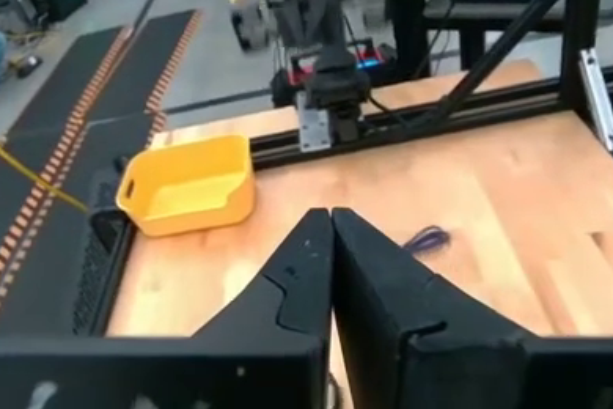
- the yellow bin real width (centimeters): 21.3
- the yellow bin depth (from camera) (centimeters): 86.8
